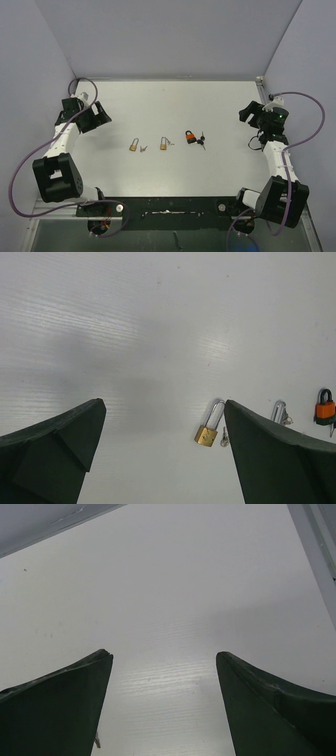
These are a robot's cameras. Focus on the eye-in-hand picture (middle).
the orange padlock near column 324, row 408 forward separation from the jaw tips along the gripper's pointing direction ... 5.5 inches
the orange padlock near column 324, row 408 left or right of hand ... right
